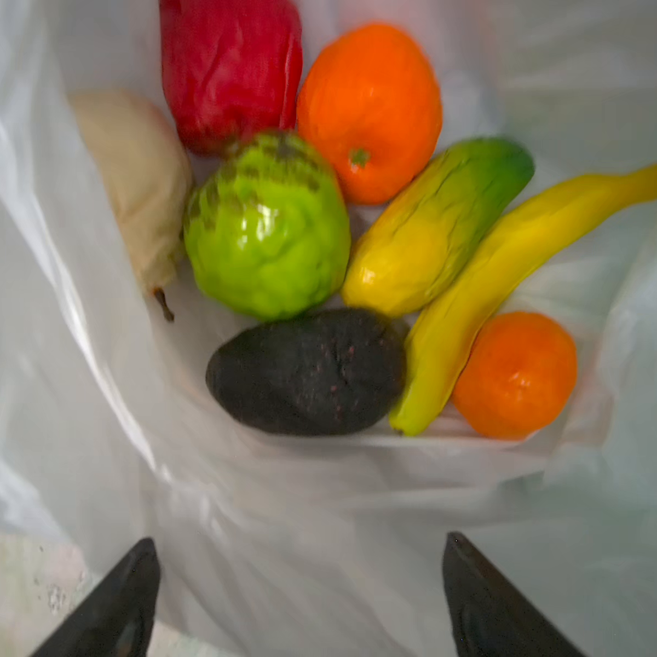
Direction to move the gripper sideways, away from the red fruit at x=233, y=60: right.
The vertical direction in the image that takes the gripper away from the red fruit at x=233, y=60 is down.
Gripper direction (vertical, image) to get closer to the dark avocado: up.
